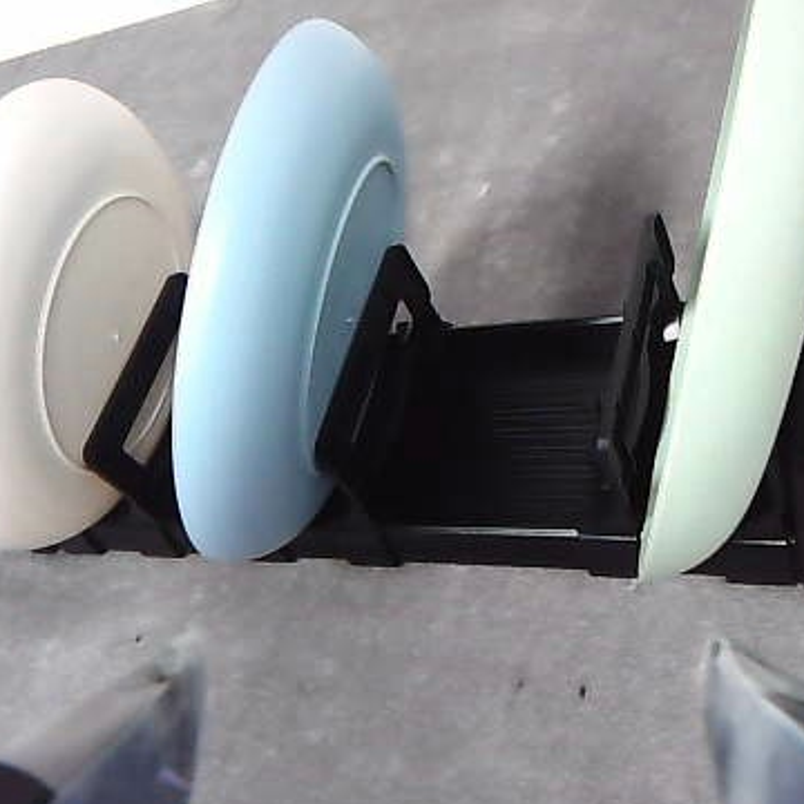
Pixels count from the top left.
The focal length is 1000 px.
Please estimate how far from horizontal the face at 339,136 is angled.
Approximately 84 degrees.
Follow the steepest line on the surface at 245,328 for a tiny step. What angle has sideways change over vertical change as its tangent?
Approximately 3 degrees.
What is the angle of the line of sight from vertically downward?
Approximately 47 degrees.
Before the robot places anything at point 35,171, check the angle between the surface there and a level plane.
Approximately 88 degrees.
